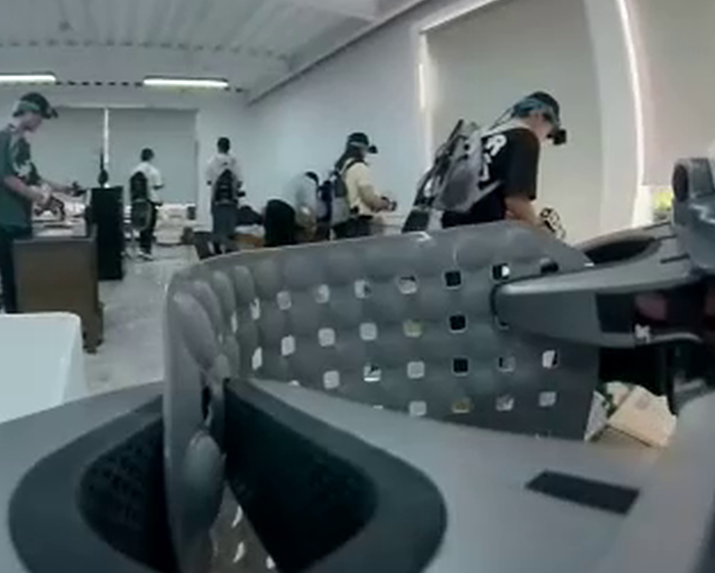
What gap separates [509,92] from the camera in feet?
8.620

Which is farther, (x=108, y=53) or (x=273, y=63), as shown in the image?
(x=273, y=63)

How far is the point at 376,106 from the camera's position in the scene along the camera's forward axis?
360.3 centimetres

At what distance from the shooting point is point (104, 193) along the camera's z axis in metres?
2.844

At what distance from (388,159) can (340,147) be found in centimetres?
82.1

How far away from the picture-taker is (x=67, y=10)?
1810mm

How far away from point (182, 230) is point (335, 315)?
18.282 feet

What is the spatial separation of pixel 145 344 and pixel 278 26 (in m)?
3.708

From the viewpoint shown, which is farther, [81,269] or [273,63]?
[273,63]

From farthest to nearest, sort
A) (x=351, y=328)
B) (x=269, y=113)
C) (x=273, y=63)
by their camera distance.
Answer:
(x=269, y=113) > (x=273, y=63) > (x=351, y=328)

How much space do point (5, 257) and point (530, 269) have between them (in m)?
2.501

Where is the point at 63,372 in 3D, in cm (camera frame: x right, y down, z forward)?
(-72.8, 27.2, 69.3)

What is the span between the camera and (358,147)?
101.01 inches

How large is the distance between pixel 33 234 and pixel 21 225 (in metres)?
0.099

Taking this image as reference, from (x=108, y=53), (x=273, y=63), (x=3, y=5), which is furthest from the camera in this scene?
(x=273, y=63)

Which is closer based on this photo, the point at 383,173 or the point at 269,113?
the point at 383,173

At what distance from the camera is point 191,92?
4240 mm

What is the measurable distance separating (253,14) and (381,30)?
141.3 cm

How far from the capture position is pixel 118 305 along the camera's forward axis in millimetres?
2526

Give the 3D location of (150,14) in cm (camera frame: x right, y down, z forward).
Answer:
(-191.4, -279.0, 239.2)

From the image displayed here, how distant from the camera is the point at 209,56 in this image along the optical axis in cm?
370.5

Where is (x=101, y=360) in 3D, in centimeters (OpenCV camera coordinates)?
(-145.2, 52.5, 170.4)

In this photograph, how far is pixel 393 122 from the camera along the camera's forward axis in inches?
138.00
